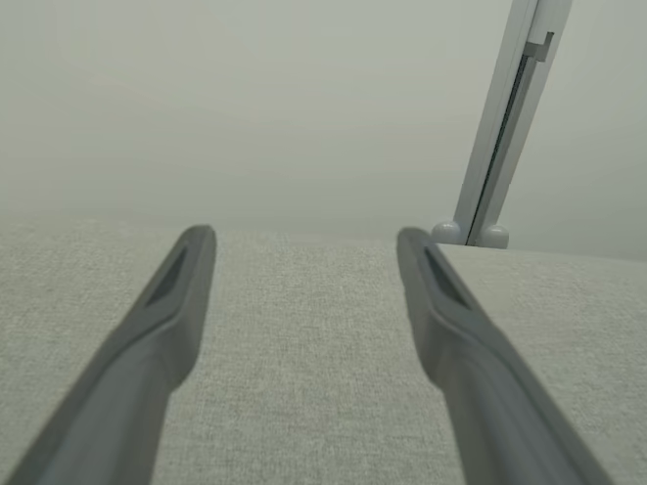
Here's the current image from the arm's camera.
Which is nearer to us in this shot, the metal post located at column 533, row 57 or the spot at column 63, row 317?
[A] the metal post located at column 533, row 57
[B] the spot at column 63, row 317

B

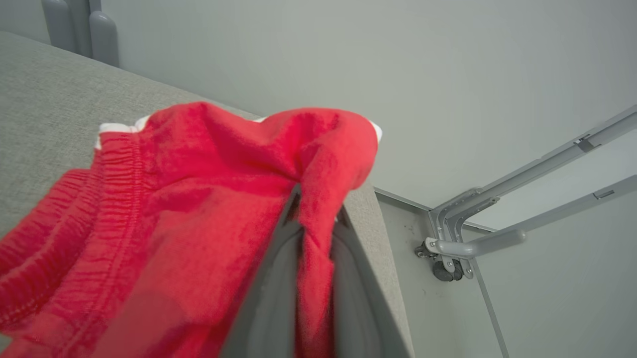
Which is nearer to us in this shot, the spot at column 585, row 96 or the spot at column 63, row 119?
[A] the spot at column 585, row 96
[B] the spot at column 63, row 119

B

